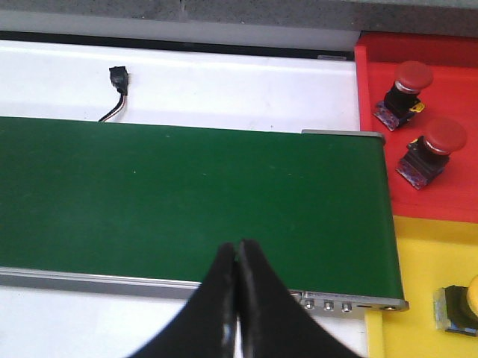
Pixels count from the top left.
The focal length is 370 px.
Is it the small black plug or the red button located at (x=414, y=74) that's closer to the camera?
The red button
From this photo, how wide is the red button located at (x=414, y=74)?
3.5 centimetres
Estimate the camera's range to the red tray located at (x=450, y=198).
38.6 centimetres
